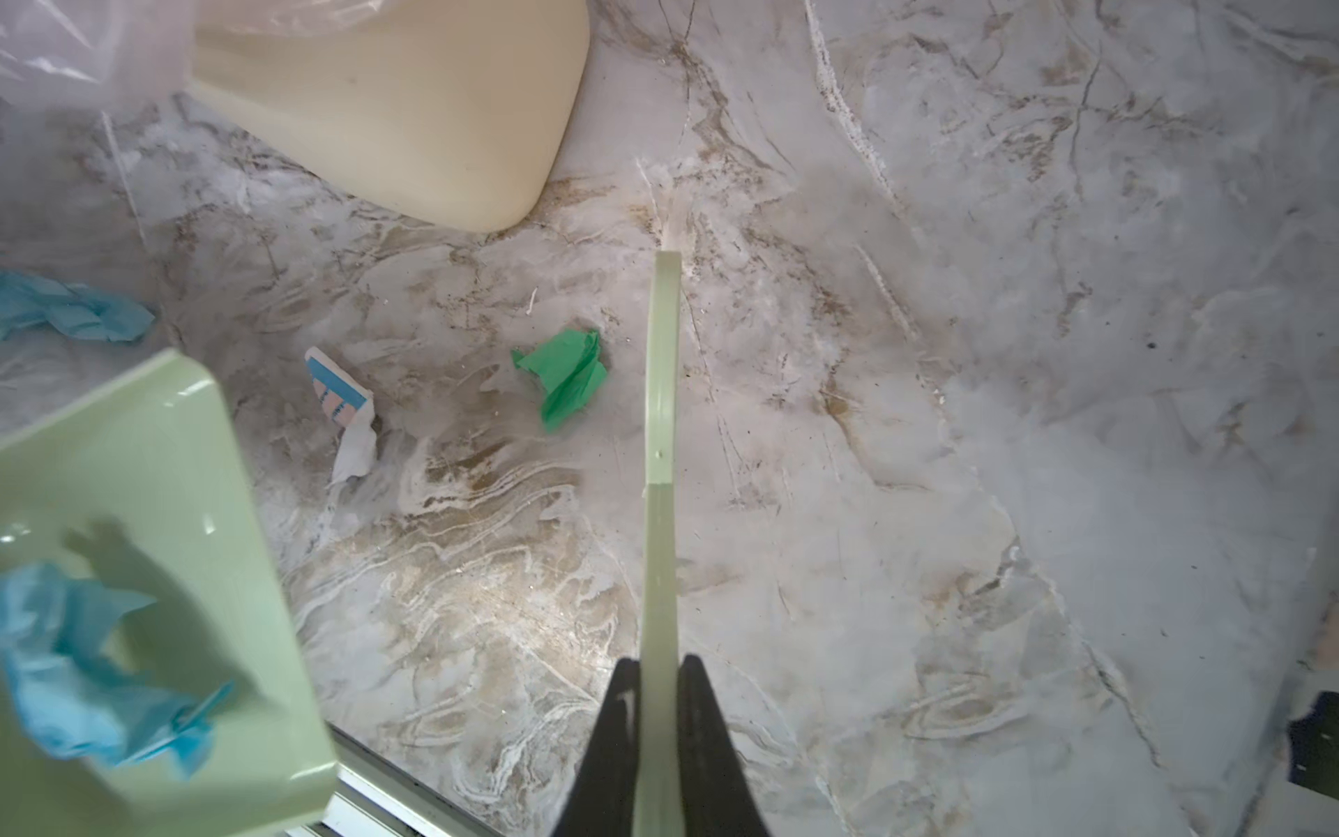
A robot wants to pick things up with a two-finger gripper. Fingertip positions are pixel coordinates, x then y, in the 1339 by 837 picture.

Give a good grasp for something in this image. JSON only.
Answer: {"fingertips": [[321, 418], [391, 393]]}

